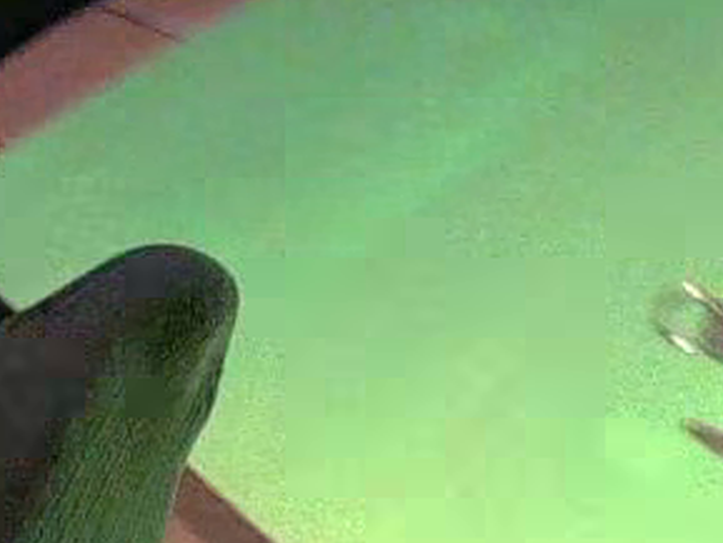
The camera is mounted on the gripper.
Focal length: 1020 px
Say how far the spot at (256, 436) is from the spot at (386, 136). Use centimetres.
16.8 centimeters.
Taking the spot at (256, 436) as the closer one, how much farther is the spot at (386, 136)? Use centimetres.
10.8 centimeters.
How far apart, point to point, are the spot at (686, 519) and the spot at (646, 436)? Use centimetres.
3.1 centimeters.
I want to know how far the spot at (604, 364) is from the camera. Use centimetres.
34.4 centimeters.
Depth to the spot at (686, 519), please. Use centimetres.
29.7 centimeters.
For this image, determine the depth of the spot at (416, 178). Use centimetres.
43.9 centimeters.
